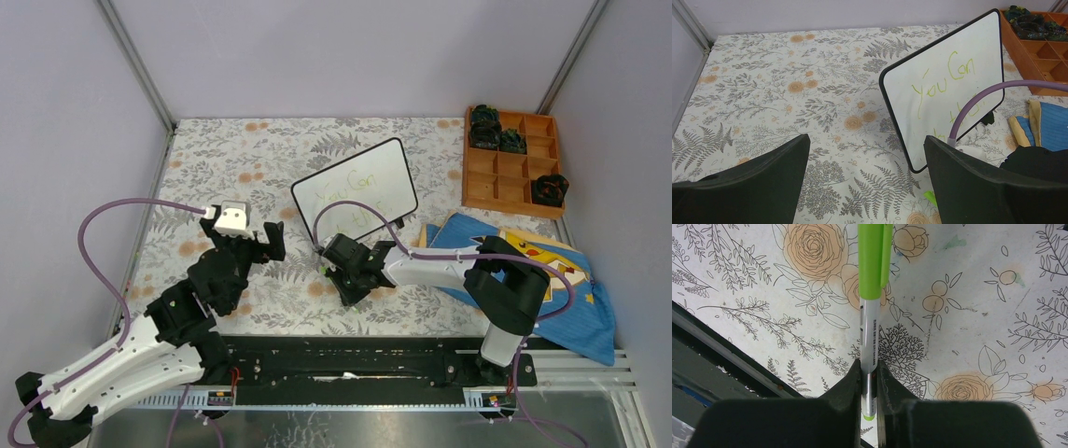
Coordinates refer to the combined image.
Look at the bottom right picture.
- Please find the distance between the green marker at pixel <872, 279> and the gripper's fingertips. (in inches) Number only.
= 3
